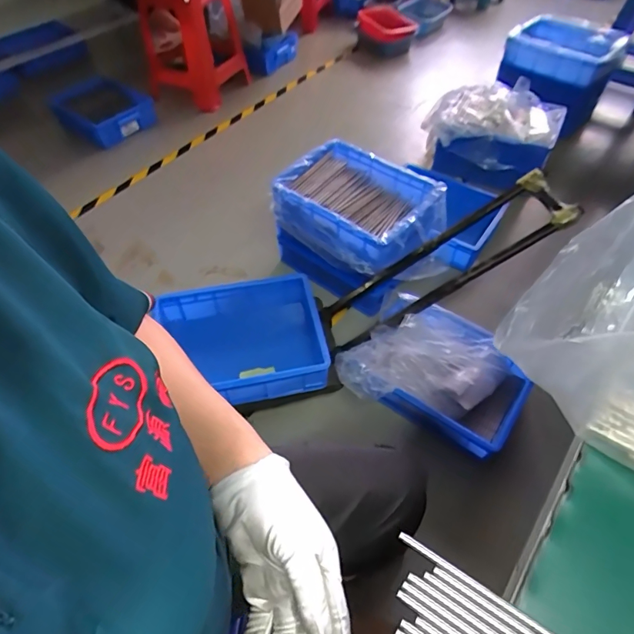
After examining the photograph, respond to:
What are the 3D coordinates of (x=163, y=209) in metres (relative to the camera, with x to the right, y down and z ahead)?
(-0.614, -0.430, 1.730)

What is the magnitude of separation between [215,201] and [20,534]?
5.570ft

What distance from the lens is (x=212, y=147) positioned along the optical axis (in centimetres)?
173.3

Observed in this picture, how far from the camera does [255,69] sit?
187.0 centimetres

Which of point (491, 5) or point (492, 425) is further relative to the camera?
point (491, 5)

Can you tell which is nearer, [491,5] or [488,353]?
[488,353]

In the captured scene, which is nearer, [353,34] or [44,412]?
[44,412]

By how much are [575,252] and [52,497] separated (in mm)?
380

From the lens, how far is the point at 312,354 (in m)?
1.06

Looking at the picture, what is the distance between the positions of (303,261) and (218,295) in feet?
0.98

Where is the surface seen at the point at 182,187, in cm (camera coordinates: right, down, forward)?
(-53.6, -51.7, 172.4)

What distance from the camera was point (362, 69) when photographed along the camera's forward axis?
1959 millimetres

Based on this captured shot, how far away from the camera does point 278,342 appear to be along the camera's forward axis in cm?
110.5

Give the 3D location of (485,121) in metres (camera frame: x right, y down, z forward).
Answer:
(0.566, -0.656, 1.448)

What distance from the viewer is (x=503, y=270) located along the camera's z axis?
1.26 metres

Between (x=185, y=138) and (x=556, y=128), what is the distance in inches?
53.01

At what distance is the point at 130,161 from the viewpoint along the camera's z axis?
5.829 feet

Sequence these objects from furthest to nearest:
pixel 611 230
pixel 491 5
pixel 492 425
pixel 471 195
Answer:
pixel 491 5
pixel 471 195
pixel 492 425
pixel 611 230

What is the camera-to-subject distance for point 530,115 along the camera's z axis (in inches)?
58.05

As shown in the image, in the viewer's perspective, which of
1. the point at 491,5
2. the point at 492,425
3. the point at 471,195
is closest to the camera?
the point at 492,425

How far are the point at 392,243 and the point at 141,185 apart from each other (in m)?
1.11

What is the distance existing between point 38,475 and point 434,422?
0.99m

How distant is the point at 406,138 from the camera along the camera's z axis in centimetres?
175.9
